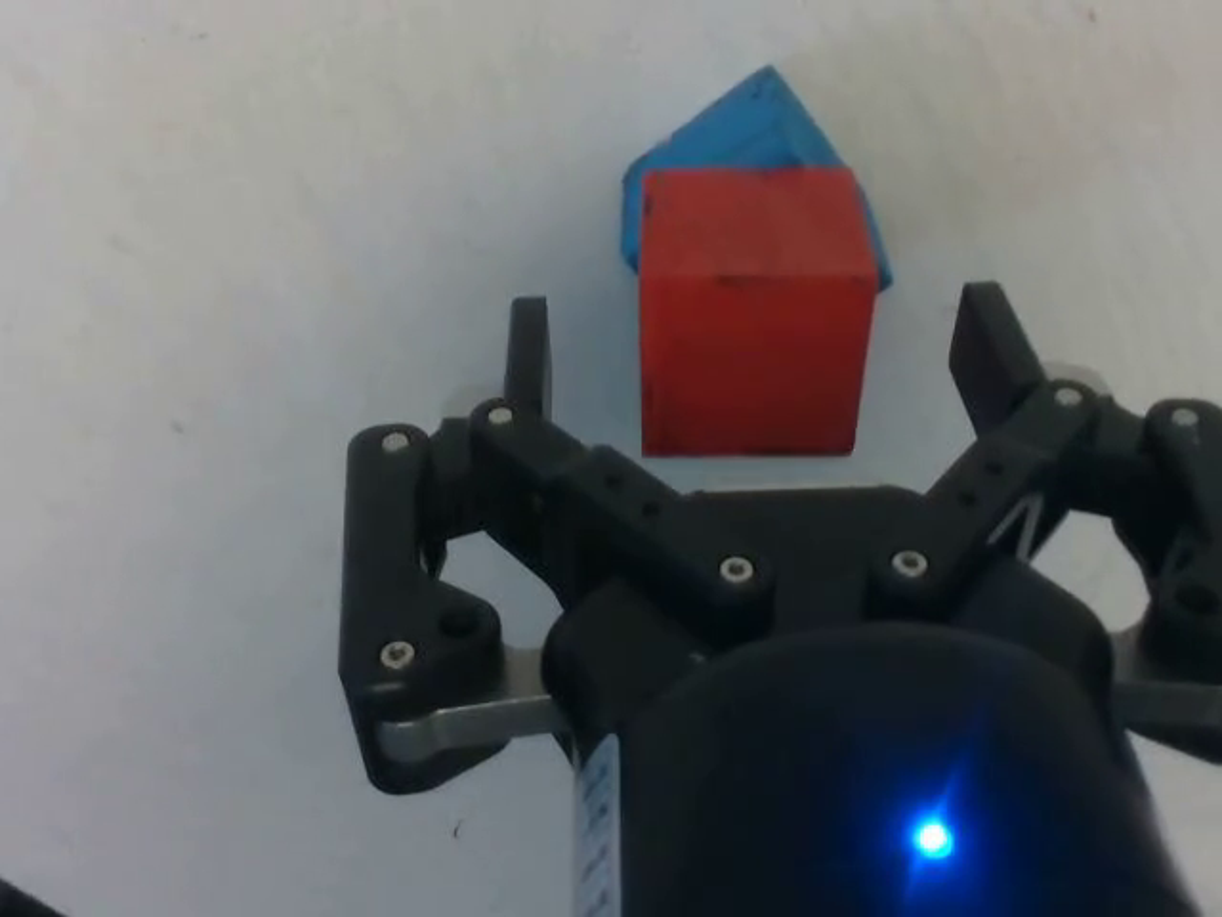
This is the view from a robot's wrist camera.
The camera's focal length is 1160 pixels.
<question>How wide does the red cube seen at (757, 258) measure (cm)?</question>
<answer>To fit around the red cube seen at (757, 258), the fingers should spread 4.7 centimetres.</answer>
<question>Can you tell how far the red cube seen at (757, 258) is from the camera (cm)?</question>
<answer>From the lens, the red cube seen at (757, 258) is about 24.0 centimetres away.</answer>
